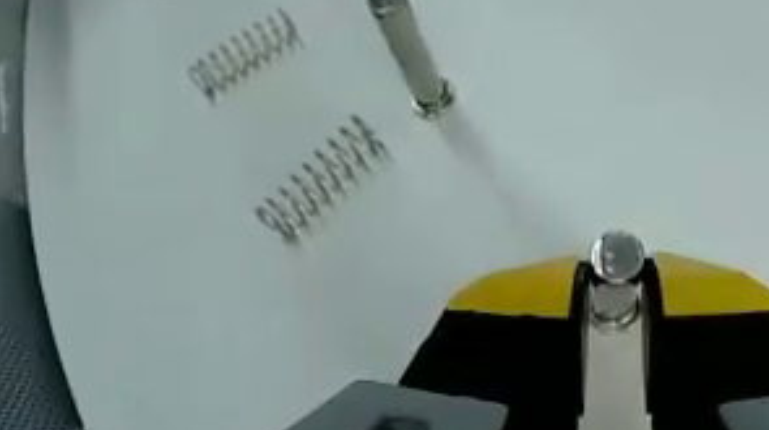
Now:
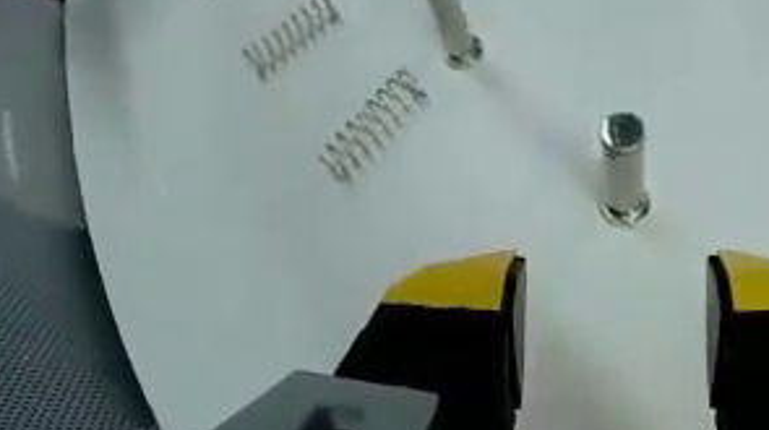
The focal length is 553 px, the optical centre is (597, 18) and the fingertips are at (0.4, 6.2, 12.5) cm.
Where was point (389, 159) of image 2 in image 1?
[334, 223]
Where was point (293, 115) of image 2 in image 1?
[238, 150]
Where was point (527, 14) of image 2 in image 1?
[503, 50]
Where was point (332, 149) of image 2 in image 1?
[272, 205]
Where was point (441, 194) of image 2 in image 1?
[395, 262]
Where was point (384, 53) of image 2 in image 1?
[343, 88]
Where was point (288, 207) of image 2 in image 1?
[225, 259]
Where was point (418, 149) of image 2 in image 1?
[370, 212]
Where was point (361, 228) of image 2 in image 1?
[303, 292]
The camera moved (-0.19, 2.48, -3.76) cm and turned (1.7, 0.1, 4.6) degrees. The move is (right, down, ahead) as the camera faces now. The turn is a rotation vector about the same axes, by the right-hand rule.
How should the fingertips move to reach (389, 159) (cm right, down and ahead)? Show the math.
In image 1: (334, 223)
Lens distortion: too large to triangulate
Depth by eye ≈ 19.9 cm
Right of the camera ≈ -8.1 cm
Down from the camera ≈ 5.5 cm
Offset = (right, down, depth) − fingertips = (-8.1, 5.5, 19.9) − (0.4, 6.2, 12.5) = (-8.5, -0.7, 7.4) cm
Between the fingers? no
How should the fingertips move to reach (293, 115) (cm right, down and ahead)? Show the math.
In image 1: (238, 150)
Lens distortion: too large to triangulate
Depth by eye ≈ 21.3 cm
Right of the camera ≈ -13.3 cm
Down from the camera ≈ 4.3 cm
Offset = (right, down, depth) − fingertips = (-13.3, 4.3, 21.3) − (0.4, 6.2, 12.5) = (-13.7, -1.9, 8.8) cm
Between the fingers? no
